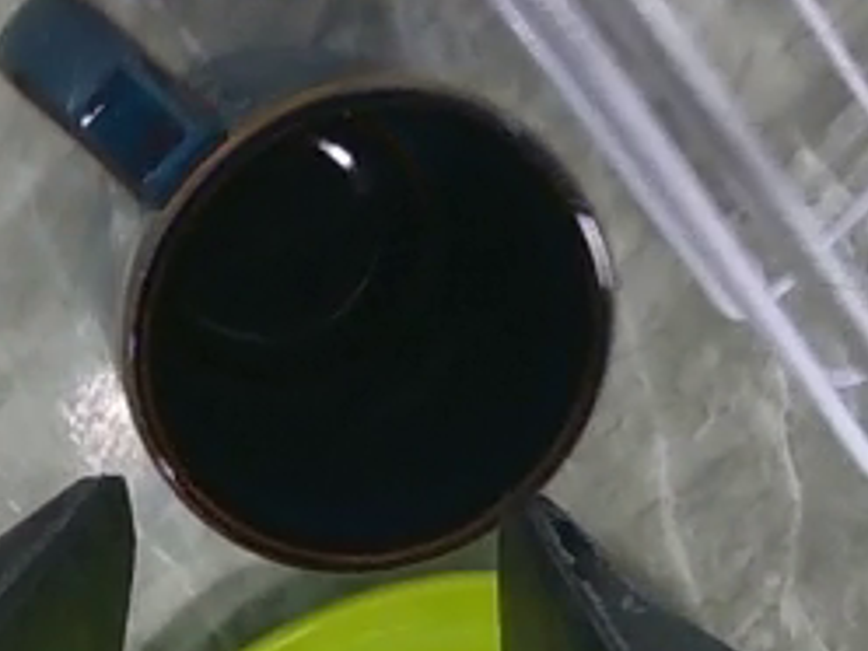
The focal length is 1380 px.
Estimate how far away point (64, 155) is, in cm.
23.3
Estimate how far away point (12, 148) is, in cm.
23.0
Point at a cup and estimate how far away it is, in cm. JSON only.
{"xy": [358, 267], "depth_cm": 23.8}
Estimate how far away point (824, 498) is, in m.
0.29
